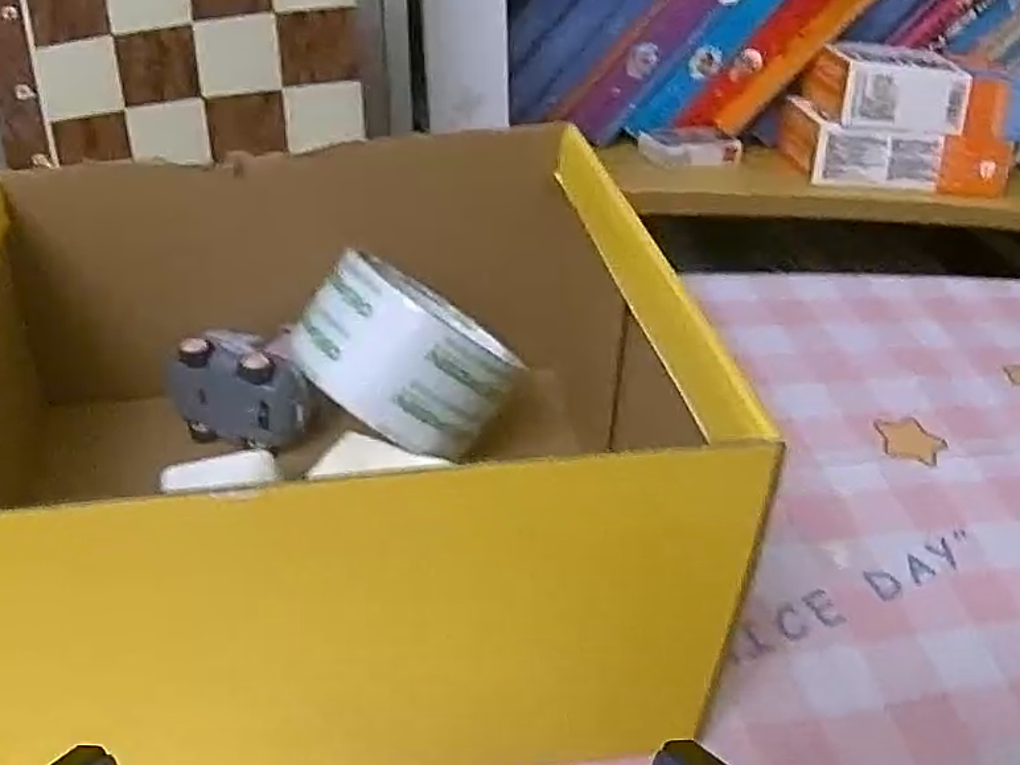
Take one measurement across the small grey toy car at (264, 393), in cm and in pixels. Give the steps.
Real size: about 6.6 cm
Edge pixels: (165, 373), (320, 405)
Size in the image = sqrt((320 - 165)^2 + (405 - 373)^2) = 158 px
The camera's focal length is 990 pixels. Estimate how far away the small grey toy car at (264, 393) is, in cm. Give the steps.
Depth = focal length * real size / size in the image = 990 * 6.6 / 158 = 41.4 cm
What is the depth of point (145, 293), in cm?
39.7
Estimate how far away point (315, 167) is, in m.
0.368
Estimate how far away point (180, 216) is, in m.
0.376
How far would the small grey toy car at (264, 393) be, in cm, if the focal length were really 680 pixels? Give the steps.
Depth = focal length * real size / size in the image = 680 * 6.6 / 158 = 28.4 cm
